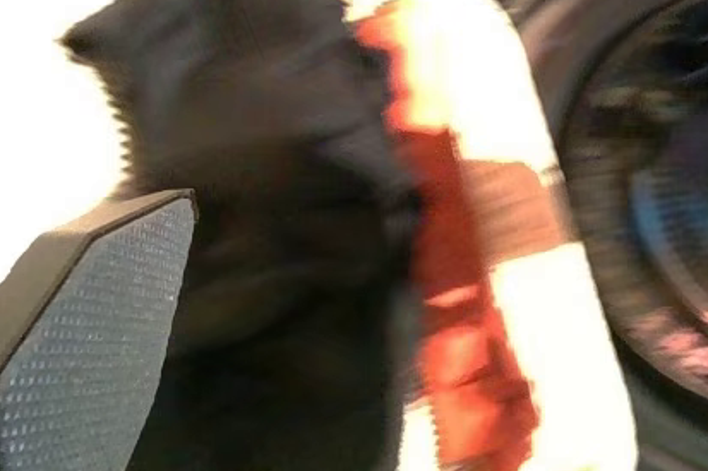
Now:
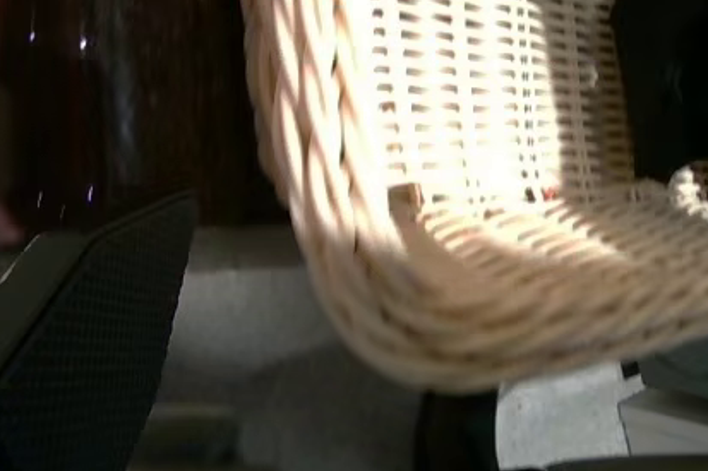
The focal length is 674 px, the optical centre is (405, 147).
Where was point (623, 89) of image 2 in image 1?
hidden
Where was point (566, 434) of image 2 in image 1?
out of view
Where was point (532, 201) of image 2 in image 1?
out of view
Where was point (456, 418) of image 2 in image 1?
out of view
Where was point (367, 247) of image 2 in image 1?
out of view
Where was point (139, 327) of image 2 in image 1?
on the gripper
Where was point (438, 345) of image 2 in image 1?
out of view
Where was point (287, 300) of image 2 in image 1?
out of view
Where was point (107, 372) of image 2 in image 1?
on the gripper
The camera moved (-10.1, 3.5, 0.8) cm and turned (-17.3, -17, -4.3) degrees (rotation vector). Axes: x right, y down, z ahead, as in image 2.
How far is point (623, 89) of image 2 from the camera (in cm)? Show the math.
In image 1: hidden, so can't triangulate
Depth ≈ 23.9 cm
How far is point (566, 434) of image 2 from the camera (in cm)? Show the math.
In image 1: out of view, so can't triangulate
Depth ≈ 61.9 cm
